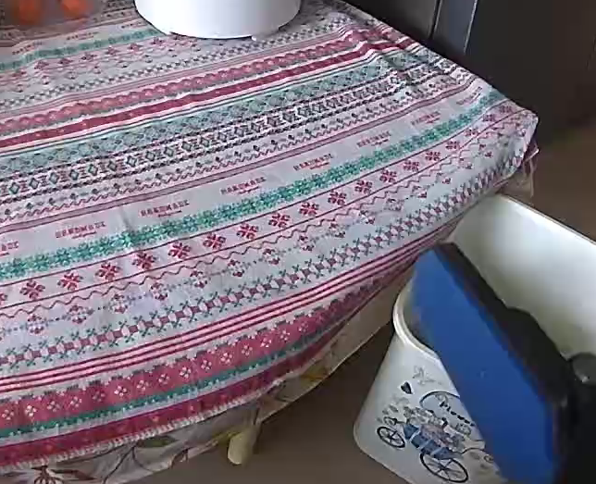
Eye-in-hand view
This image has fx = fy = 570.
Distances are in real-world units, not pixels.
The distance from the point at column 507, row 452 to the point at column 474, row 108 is 21.5 in.
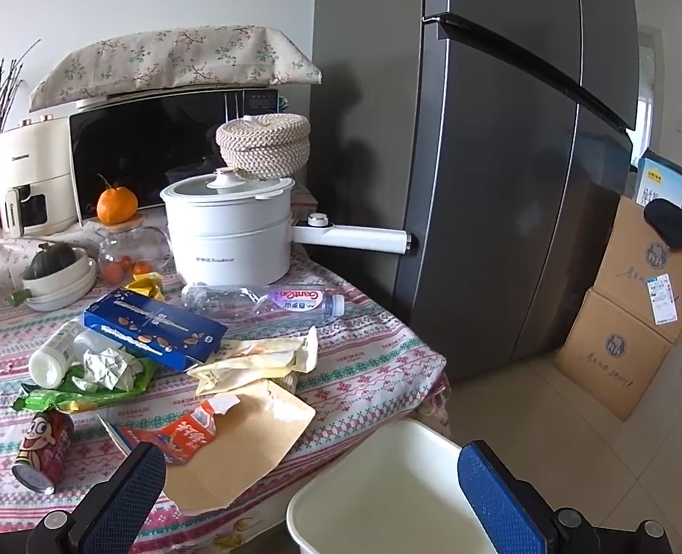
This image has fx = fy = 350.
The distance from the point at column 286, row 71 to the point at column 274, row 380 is 23.5 in.
